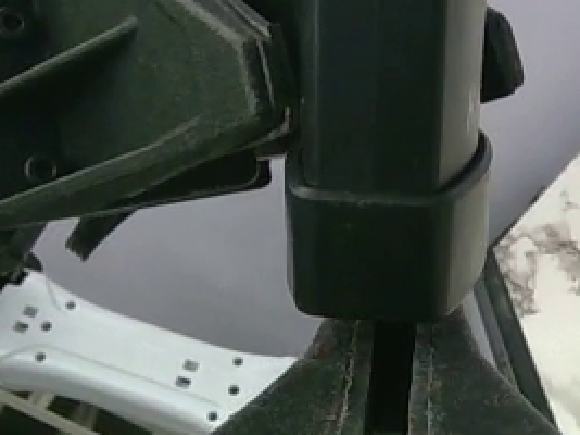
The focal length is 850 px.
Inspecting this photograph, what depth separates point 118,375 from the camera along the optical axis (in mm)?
513

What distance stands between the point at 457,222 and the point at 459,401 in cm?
2.4

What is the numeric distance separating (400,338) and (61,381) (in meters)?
0.436

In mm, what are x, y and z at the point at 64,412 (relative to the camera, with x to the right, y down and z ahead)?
(-655, 575, 2692)

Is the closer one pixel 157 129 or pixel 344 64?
pixel 344 64

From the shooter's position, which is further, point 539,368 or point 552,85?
point 552,85

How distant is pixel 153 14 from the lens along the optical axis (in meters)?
0.136

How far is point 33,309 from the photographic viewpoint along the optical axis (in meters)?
0.534

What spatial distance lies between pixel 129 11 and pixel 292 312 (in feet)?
2.263

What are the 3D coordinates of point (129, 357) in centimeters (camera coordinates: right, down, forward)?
(-9.1, 8.1, 51.9)

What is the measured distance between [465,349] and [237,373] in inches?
16.45

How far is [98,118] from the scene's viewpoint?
6.29 inches

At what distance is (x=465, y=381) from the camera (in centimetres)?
9.6

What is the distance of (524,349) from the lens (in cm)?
60.2

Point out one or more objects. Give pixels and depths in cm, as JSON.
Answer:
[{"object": "padlock", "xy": [385, 75], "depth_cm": 10.0}]

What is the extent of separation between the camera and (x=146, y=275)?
807mm

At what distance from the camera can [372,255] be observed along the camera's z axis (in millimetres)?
105

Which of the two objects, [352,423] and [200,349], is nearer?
[352,423]
